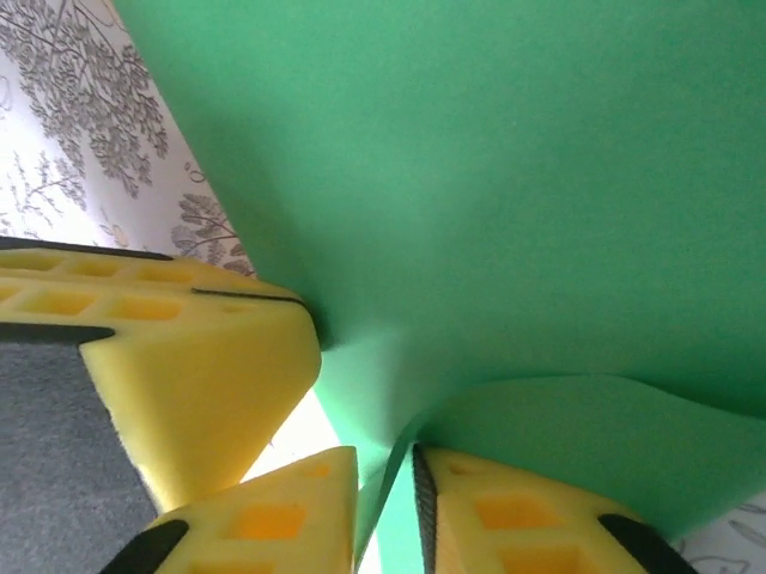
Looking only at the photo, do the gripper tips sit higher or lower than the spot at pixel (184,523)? higher
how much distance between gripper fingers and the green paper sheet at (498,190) 6.1 centimeters
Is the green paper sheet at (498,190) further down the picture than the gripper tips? no
